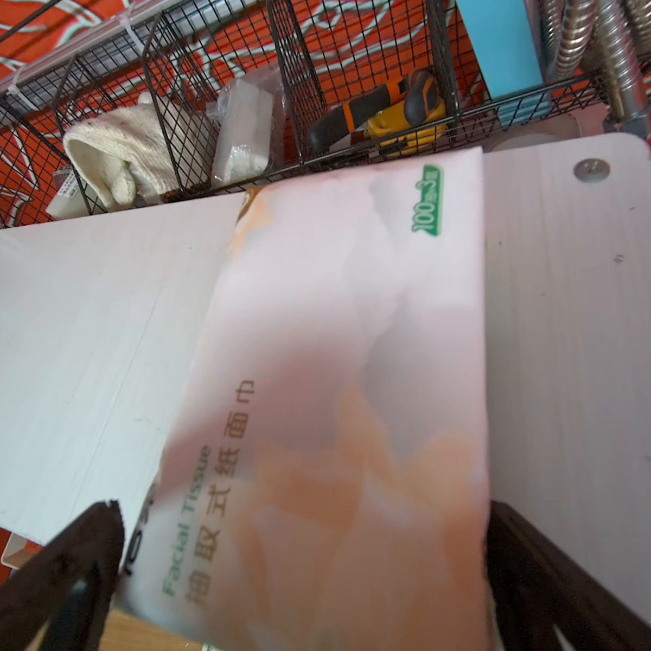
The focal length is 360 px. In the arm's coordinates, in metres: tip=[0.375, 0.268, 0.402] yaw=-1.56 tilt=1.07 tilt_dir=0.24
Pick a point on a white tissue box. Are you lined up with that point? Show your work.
White tissue box: pixel (350, 350)
Spot straight below the gripper: (350, 535)
Offset right in the picture ≈ 0.017 m
Offset up in the picture ≈ 0.037 m
Picture right, in the arm's axes = (cos(yaw), sin(yaw)) = (cos(-1.56), sin(-1.56)) = (0.011, -1.000)
Picture up, in the arm's axes = (-sin(yaw), cos(yaw)) = (1.000, 0.011)
Move = offset right × picture right + offset up × picture up = 0.017 × (0.011, -1.000) + 0.037 × (1.000, 0.011) = (0.037, -0.017) m
New position = tip + move = (0.375, 0.268) + (0.037, -0.017) = (0.412, 0.251) m
Length of the move = √(0.037² + (-0.017)²) = 0.041 m
Lined up (within 0.02 m)? 0.041 ≥ 0.02, so no
